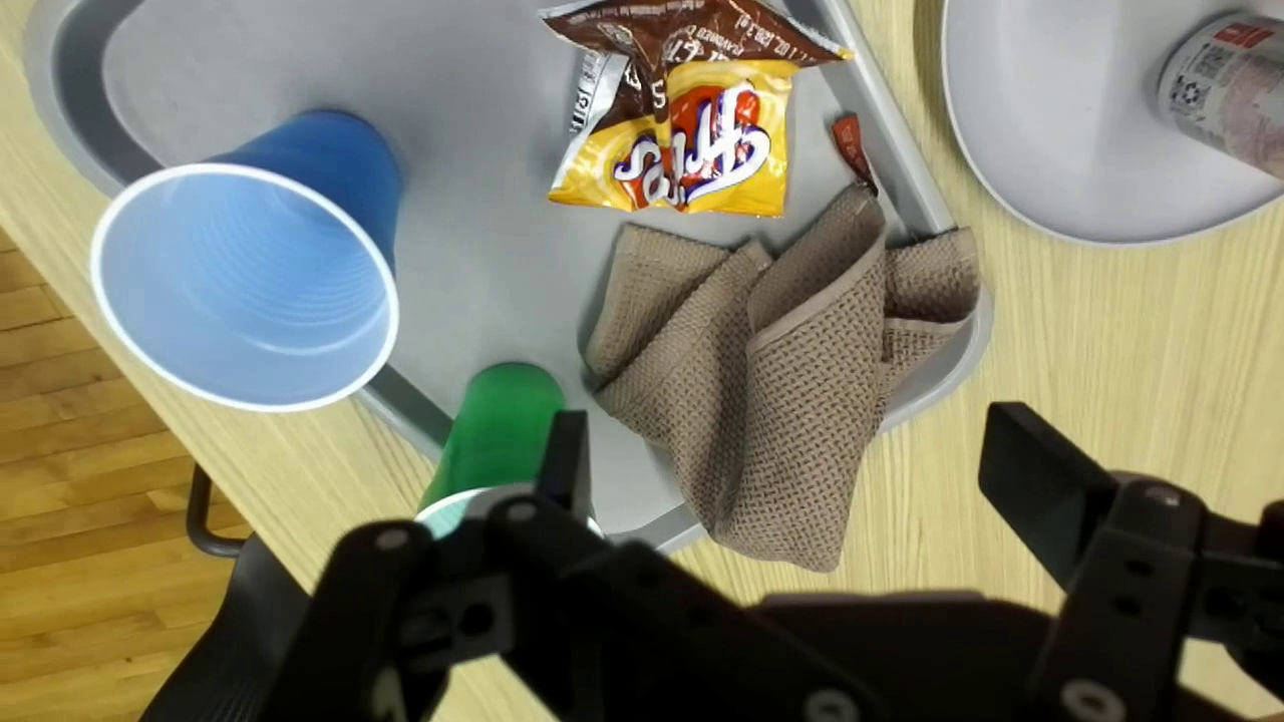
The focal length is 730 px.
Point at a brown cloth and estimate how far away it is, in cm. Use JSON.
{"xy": [750, 354], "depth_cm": 35.3}
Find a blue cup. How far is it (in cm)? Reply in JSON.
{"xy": [243, 242], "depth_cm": 30.0}
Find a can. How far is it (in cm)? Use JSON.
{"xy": [1224, 71], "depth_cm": 32.1}
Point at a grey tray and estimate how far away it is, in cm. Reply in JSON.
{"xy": [167, 78], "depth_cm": 31.0}
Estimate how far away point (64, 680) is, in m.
1.56
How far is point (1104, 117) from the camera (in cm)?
36.6
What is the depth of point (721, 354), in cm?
38.5
